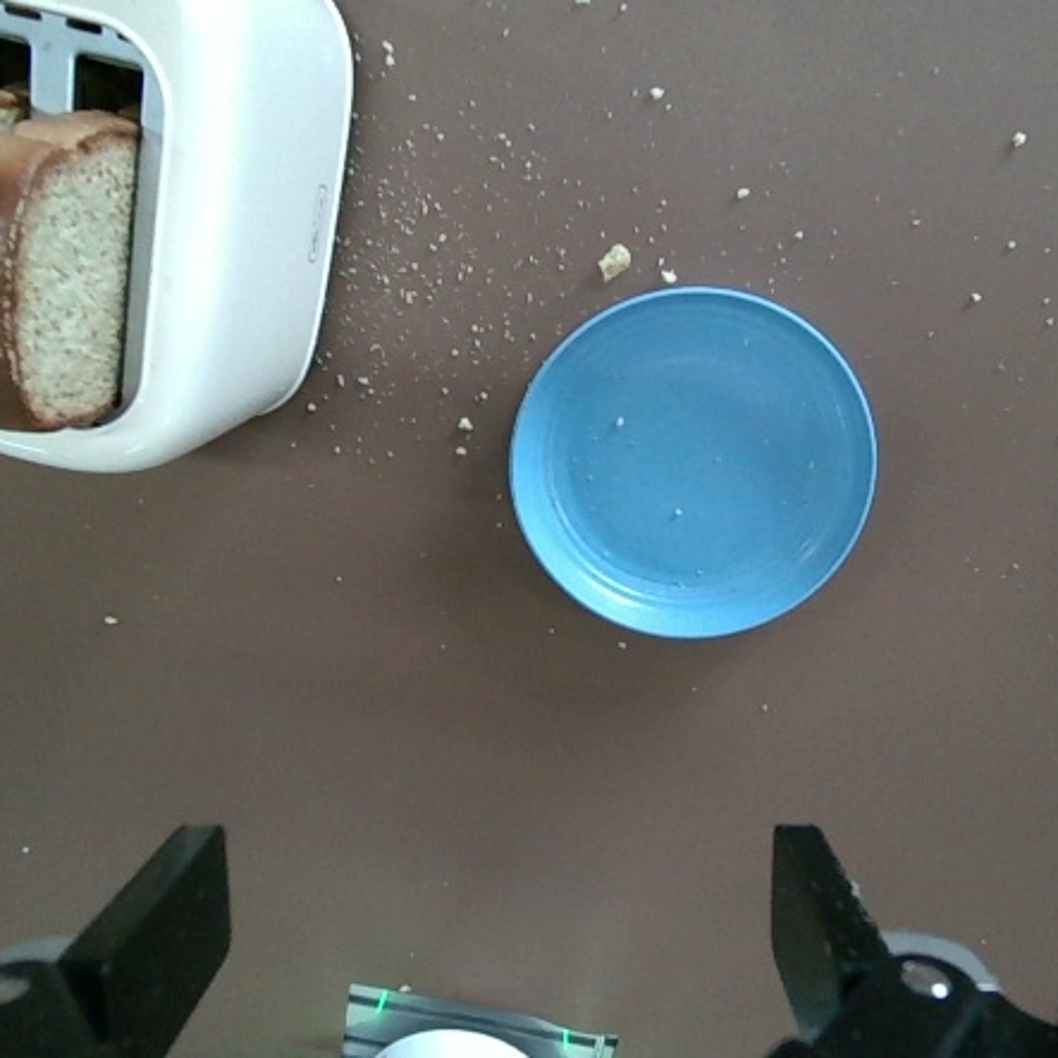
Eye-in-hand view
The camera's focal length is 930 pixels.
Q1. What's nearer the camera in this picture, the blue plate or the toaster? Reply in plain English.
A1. Comparing the blue plate and the toaster, the smaller distance from the camera belongs to the toaster.

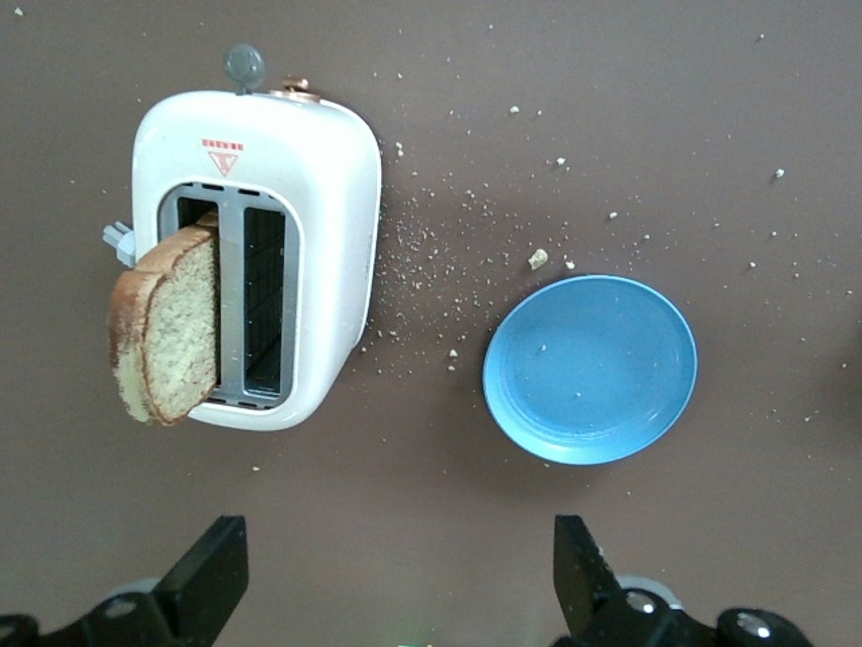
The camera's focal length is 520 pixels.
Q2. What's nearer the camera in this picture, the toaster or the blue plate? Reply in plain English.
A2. Comparing the toaster and the blue plate, the smaller distance from the camera belongs to the toaster.

